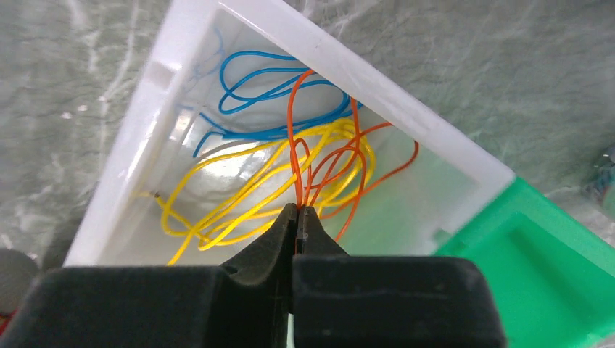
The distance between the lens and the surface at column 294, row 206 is 5 inches.
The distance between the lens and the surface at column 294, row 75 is 6 inches.
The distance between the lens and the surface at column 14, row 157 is 7 inches.
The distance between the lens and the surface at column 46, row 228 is 8 inches.
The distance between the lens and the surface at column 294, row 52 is 3 inches.
